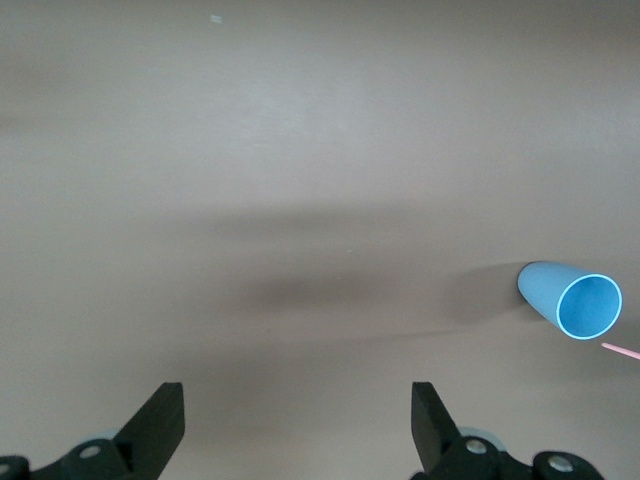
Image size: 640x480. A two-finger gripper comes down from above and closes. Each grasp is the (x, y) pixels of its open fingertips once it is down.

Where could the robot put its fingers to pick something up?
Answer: [[551, 329], [592, 265]]

